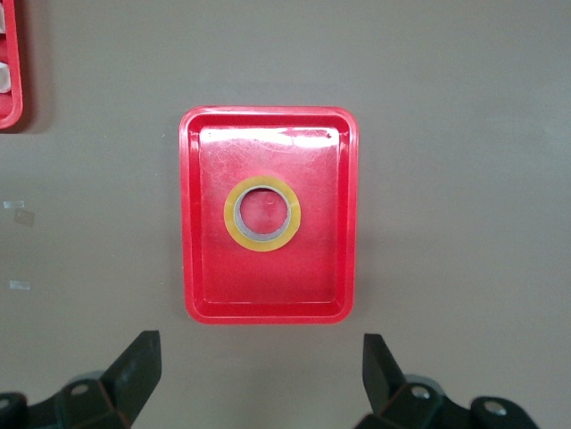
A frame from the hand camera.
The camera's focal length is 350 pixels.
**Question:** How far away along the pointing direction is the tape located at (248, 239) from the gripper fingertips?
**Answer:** 34.2 cm

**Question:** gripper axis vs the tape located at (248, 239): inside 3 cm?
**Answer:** No

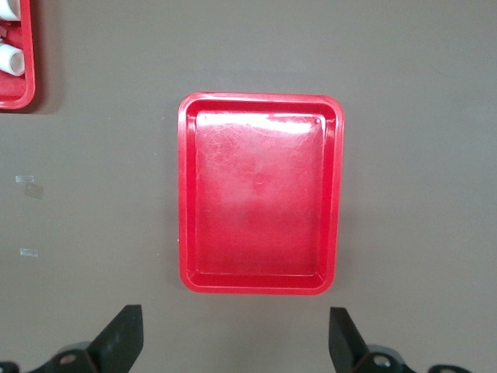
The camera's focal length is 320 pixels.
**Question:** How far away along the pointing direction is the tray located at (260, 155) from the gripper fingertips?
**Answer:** 38.9 cm

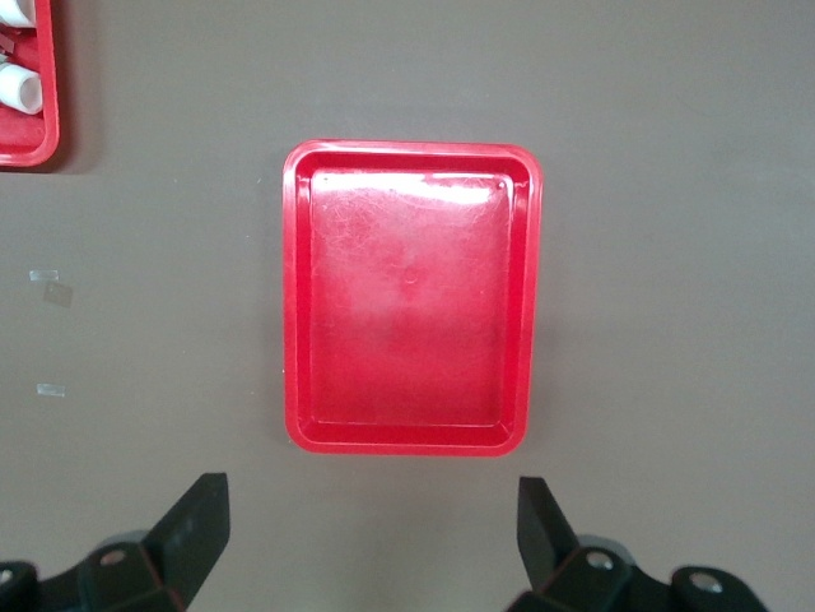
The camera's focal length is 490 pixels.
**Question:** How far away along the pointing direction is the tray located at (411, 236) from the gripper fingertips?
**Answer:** 38.5 cm

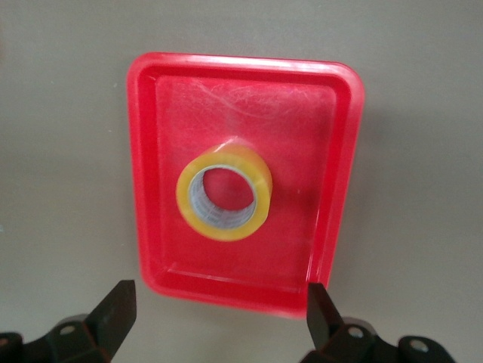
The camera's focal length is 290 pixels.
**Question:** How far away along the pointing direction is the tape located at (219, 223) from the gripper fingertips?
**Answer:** 20.3 cm

